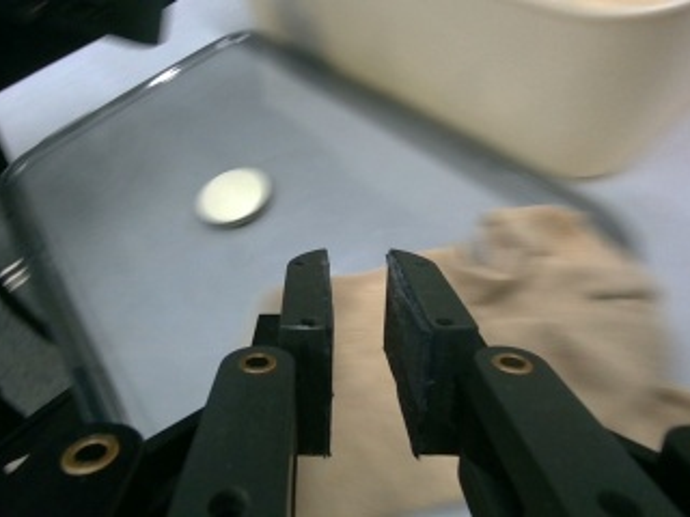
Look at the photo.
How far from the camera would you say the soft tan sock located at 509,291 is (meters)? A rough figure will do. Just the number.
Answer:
0.17
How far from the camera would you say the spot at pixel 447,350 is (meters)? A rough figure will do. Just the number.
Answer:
0.07
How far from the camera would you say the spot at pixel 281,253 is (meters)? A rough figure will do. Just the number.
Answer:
0.21
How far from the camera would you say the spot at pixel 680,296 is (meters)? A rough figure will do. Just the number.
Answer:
0.17
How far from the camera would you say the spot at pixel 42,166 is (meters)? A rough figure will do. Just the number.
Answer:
0.28
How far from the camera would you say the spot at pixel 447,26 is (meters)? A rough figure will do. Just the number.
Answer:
0.19
